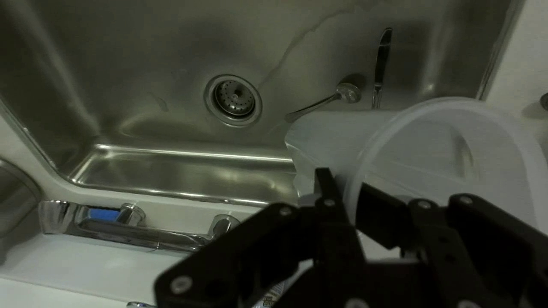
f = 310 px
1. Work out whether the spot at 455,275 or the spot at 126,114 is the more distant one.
the spot at 126,114
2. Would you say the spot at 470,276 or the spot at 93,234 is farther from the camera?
the spot at 93,234
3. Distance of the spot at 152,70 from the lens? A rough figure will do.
around 58 cm
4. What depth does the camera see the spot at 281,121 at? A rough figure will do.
around 60 cm
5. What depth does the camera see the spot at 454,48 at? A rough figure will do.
around 44 cm
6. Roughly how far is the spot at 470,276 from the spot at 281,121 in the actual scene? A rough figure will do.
around 53 cm
